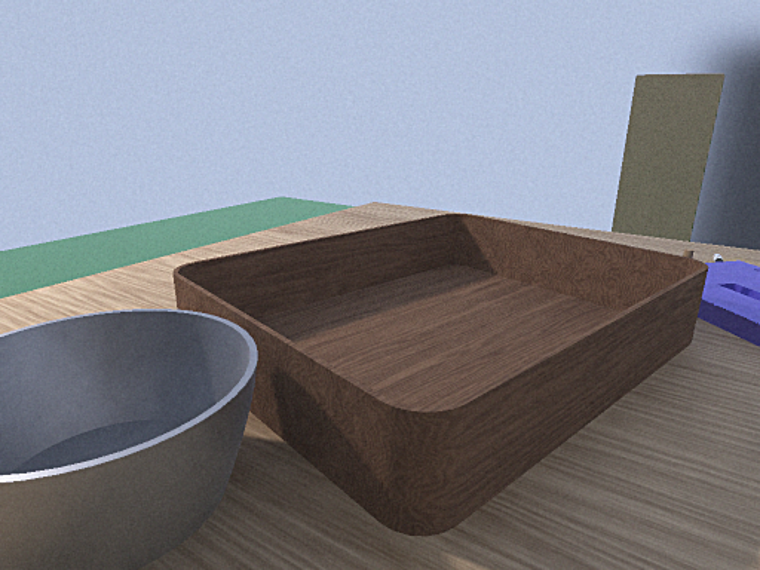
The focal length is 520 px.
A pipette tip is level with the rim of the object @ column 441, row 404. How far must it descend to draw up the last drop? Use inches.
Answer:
2.8
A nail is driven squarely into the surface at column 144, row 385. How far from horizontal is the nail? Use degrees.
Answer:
18
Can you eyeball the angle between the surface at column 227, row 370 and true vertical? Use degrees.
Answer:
15
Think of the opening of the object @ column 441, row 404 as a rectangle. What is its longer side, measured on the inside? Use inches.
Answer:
15.2
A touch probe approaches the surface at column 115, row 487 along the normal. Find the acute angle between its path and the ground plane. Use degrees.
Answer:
12
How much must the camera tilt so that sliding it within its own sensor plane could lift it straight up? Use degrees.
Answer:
19
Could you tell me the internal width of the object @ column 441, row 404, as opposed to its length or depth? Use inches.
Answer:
12.0
